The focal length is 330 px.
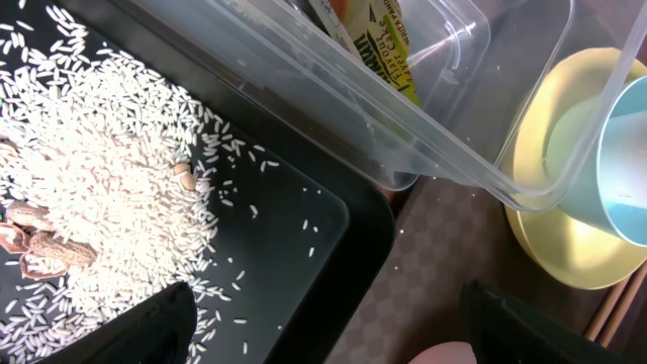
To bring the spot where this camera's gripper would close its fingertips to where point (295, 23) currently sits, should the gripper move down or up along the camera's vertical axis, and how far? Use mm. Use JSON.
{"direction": "up", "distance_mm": 78}

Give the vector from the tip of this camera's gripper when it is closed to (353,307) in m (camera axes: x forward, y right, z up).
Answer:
(0.087, 0.016, -0.036)

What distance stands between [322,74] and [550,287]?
0.272 metres

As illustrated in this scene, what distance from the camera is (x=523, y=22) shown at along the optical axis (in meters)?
0.244

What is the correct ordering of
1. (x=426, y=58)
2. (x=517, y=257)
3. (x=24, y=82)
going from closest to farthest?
(x=24, y=82)
(x=426, y=58)
(x=517, y=257)

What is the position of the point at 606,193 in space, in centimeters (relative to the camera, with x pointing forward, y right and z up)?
(22.6, 19.5, -0.8)

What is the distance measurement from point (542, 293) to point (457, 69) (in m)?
0.194

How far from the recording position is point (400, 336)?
226 millimetres

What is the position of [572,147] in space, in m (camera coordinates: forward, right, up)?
(0.128, 0.097, 0.014)

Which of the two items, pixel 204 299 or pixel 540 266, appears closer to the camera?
pixel 204 299

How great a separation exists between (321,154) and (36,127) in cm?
13.9

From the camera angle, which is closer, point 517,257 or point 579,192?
point 579,192

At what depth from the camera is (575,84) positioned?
257 mm

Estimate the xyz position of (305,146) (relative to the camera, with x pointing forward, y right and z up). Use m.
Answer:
(0.179, -0.011, 0.020)

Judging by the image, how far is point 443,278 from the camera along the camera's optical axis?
235mm

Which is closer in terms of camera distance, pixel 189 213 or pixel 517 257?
pixel 189 213

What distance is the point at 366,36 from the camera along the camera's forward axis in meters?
0.181

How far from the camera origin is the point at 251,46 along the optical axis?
14.2 cm

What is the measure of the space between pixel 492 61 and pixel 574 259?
17.4 cm

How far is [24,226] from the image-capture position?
15.6cm

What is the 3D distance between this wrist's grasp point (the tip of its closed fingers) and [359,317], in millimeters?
135

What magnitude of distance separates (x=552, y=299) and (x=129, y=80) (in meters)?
0.341

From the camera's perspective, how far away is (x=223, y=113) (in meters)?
0.182

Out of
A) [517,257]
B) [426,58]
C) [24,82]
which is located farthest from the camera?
[517,257]

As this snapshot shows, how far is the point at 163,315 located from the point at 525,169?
258 millimetres

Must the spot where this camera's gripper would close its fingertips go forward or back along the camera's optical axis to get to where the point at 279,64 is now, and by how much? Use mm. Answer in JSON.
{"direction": "forward", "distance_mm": 51}

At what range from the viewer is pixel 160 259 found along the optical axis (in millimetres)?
176
